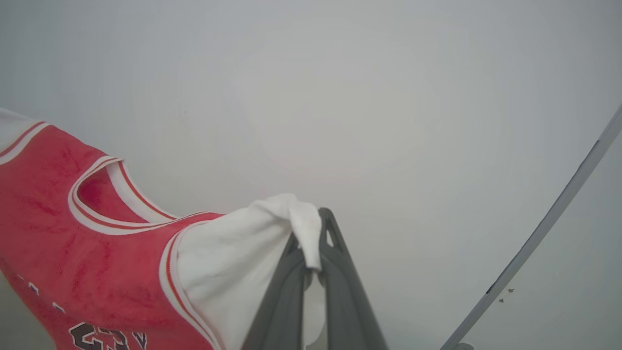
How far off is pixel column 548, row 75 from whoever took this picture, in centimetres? 34.4 centimetres.
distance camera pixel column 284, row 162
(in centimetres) 50.7 centimetres.
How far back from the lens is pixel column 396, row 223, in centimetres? 51.3 centimetres.
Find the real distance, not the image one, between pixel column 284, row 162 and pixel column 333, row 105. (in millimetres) 155 millimetres.
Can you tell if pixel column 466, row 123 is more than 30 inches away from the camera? No.
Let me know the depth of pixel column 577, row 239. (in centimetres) 47.3 centimetres.
